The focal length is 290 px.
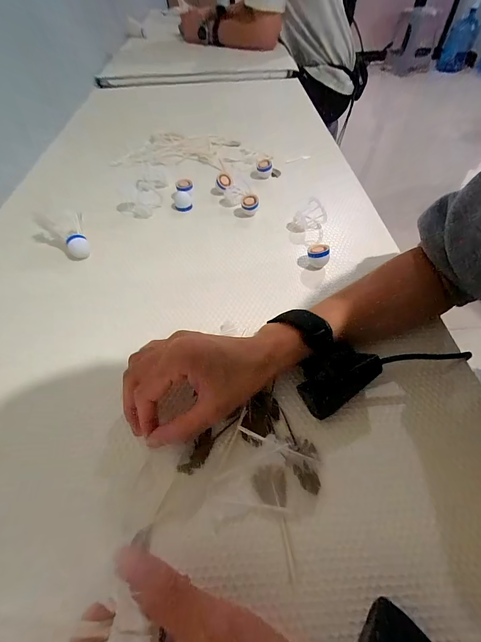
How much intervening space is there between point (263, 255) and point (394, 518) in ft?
1.141

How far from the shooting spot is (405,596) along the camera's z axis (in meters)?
0.184

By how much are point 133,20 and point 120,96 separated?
0.464 meters

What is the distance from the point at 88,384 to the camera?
0.293m

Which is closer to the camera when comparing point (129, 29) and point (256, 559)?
point (256, 559)

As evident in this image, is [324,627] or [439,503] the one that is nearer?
[324,627]

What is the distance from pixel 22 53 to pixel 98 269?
1.071 meters

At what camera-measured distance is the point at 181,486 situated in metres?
0.223

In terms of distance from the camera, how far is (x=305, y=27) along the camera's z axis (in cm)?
117.8

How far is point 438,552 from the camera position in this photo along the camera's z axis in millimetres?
195

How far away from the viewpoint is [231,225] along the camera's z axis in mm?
442

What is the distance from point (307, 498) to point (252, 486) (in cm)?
4.2

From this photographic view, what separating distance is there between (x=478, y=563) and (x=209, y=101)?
1154 millimetres

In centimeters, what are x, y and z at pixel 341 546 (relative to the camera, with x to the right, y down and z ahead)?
(6.9, 15.4, 19.9)

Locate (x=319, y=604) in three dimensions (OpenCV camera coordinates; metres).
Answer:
(0.050, 0.179, 0.183)

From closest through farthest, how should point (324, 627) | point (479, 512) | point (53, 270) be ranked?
1. point (324, 627)
2. point (479, 512)
3. point (53, 270)

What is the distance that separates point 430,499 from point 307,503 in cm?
9.1

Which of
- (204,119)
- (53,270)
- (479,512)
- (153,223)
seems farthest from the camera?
(204,119)

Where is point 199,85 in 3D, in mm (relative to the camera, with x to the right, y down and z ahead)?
(-121, -702, 865)

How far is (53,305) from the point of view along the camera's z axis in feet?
1.155

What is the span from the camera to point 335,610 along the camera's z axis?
18.1 cm

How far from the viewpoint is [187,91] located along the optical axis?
0.884m
